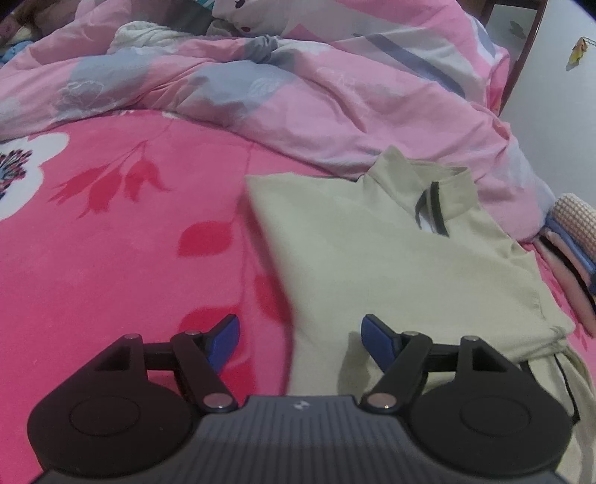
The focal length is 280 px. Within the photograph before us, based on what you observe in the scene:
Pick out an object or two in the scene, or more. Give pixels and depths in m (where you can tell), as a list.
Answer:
- white wall (551,111)
- crumpled pink quilt (298,93): 0.391 m

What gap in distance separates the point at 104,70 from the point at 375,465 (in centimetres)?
54.1

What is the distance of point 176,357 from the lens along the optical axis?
8.3cm

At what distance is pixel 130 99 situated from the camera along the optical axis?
0.354 m

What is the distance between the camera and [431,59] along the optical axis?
1.343ft

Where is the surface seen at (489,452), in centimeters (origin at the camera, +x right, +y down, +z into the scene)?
(3.9, 4.1, 3.6)

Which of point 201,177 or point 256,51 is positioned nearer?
point 201,177

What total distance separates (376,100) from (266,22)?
11.17 inches

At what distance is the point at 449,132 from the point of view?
0.404 metres

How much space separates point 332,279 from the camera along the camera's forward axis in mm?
212

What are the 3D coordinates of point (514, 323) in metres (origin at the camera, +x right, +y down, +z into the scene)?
(0.251, 0.080, 0.246)

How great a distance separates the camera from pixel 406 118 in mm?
418

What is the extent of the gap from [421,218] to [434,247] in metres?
0.079

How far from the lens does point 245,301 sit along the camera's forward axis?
198mm

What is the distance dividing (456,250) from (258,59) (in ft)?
1.549

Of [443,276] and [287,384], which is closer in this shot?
[287,384]

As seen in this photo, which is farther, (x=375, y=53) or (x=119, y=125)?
(x=375, y=53)

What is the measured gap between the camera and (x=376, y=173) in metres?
0.342
